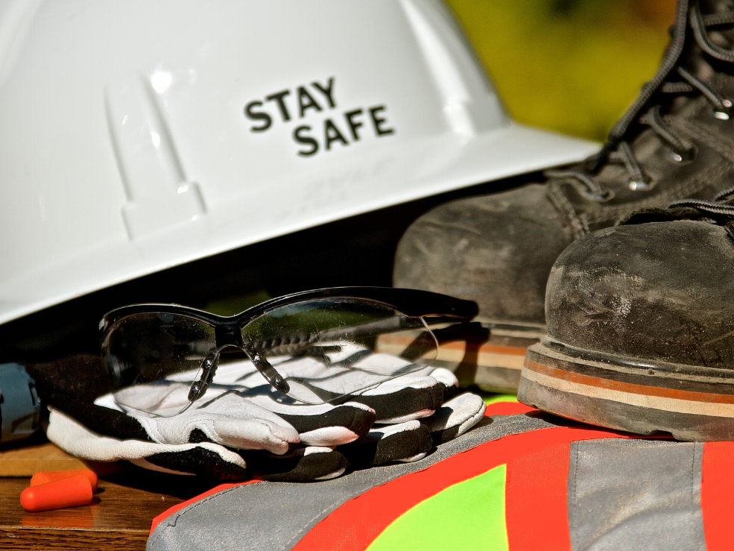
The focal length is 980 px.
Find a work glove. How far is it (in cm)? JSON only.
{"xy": [256, 417], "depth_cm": 36.6}
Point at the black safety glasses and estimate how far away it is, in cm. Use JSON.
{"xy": [265, 341], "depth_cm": 41.1}
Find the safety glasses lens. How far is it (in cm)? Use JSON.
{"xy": [156, 348], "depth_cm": 40.9}
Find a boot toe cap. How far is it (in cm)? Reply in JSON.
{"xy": [662, 299], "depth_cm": 35.1}
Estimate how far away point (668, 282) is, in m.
0.353
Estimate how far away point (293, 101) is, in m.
0.510
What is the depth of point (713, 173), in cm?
44.5
